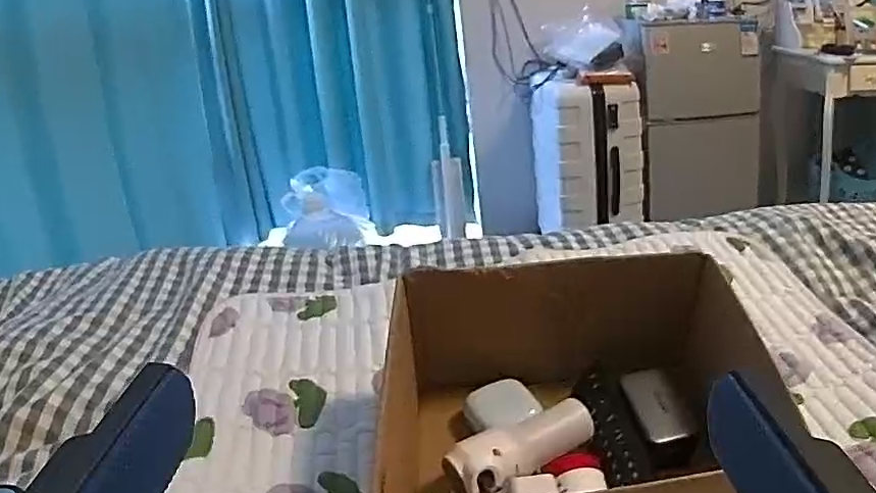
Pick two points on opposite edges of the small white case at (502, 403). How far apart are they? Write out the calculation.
Actual size ≈ 4.8 cm
Endpoints: (466, 419), (530, 392)
Apparent size = sqrt((530 - 466)^2 + (419 - 392)^2) = 69 px
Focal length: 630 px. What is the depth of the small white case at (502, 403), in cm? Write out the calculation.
Distance = focal length * actual size / apparent size = 630 * 4.8 / 69 = 43.8 cm
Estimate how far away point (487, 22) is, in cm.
214.3
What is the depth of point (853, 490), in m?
0.065
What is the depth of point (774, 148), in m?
2.111
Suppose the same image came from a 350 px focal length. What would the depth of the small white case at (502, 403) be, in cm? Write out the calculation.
Distance = focal length * actual size / apparent size = 350 * 4.8 / 69 = 24.3 cm
